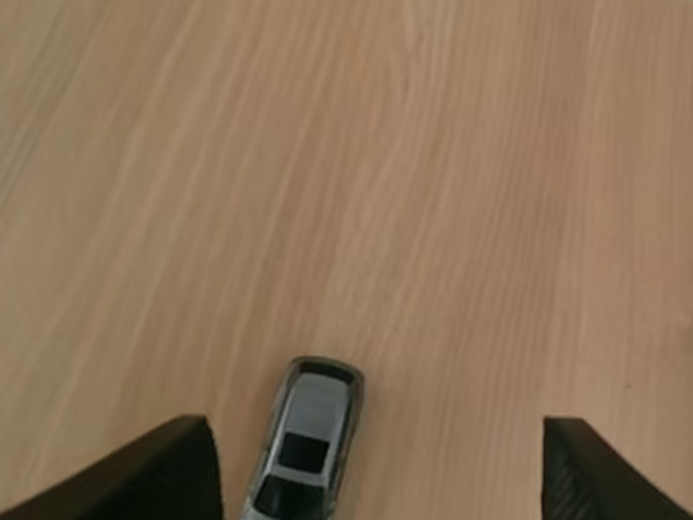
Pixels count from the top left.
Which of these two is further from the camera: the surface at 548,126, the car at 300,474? surface at 548,126
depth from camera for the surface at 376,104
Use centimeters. 30.6
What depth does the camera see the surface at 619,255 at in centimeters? 30.0
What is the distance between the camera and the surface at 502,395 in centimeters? 27.5
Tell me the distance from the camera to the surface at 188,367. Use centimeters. 26.3
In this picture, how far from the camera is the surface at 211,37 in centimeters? 30.5
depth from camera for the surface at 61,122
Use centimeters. 28.5
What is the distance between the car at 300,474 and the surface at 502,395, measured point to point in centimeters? 7.9
